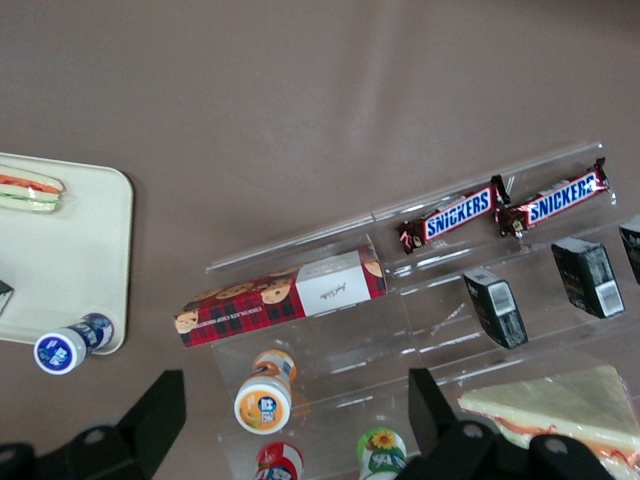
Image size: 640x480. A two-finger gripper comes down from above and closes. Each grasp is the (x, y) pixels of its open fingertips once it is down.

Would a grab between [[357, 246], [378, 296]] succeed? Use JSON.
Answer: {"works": false, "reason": "off_balance"}

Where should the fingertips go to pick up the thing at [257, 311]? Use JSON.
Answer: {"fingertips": [[274, 272], [291, 322]]}

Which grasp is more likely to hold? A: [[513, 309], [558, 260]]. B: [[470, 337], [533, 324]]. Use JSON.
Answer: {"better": "B", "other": "finger_hits_object"}

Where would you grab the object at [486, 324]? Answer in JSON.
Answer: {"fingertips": [[471, 315], [517, 298]]}

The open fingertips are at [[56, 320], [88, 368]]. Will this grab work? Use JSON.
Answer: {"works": true}

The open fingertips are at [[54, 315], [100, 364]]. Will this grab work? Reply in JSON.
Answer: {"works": true}

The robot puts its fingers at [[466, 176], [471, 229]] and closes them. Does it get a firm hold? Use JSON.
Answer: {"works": true}

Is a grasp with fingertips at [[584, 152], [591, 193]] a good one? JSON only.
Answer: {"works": false, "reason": "off_balance"}

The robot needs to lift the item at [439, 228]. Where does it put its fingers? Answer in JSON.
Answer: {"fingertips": [[491, 169], [499, 240]]}

